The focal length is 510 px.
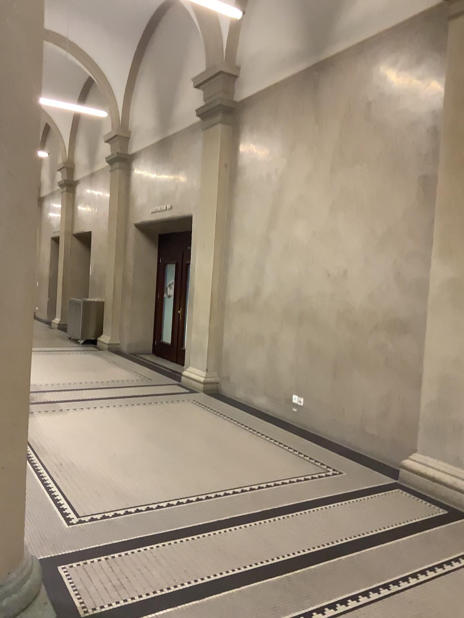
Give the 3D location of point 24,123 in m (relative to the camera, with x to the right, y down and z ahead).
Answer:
(-0.88, -0.76, 2.18)

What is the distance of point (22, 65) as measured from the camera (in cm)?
216

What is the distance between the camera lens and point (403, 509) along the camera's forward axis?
3.90 metres

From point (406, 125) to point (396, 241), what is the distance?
3.48ft

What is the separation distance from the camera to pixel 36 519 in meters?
3.31

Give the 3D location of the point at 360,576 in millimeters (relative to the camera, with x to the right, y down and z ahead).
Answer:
(729, 1554, 2910)

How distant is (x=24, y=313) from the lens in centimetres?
224

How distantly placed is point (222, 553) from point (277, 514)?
70 centimetres

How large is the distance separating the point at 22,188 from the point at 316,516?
2903mm

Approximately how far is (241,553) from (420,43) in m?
4.40

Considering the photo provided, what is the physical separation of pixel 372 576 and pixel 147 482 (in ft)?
5.98

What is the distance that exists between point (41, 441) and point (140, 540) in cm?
219

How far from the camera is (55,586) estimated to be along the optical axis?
2.57 metres

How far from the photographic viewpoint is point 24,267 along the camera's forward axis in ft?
7.27

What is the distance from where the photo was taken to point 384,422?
497 cm

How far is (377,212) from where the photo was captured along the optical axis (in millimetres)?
4973

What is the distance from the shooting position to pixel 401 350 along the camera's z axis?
15.7 feet

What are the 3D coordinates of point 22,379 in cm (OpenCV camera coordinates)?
(-92, 34, 227)
